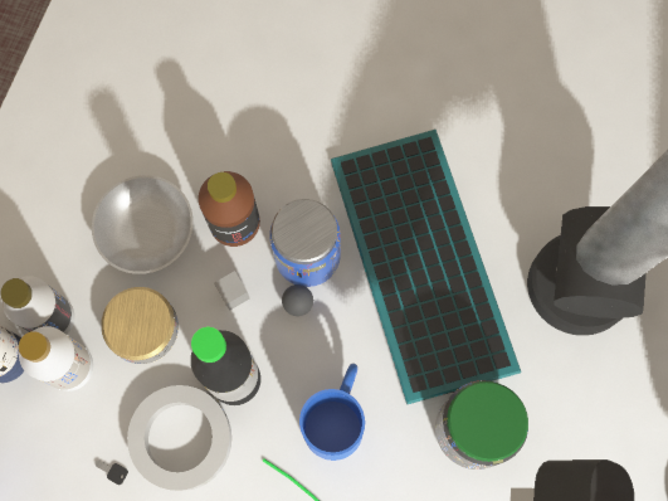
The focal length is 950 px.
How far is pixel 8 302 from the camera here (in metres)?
0.96

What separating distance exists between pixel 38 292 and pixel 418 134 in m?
0.48

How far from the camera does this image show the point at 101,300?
1103 millimetres

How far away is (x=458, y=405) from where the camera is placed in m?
0.96

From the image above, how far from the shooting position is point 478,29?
3.914 feet

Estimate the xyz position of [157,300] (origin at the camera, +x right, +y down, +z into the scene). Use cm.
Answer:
(-20.0, 5.7, 106.7)

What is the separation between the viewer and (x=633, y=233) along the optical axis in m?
0.83

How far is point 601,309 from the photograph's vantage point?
997mm

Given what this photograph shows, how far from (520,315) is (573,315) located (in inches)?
2.40

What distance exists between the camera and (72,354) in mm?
994

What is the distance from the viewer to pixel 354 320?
1095 mm

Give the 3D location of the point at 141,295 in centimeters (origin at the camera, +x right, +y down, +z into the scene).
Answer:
(-21.9, 5.1, 106.8)

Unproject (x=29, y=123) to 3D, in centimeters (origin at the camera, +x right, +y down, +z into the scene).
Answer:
(-38.2, -15.9, 116.5)

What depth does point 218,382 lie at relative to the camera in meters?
0.92
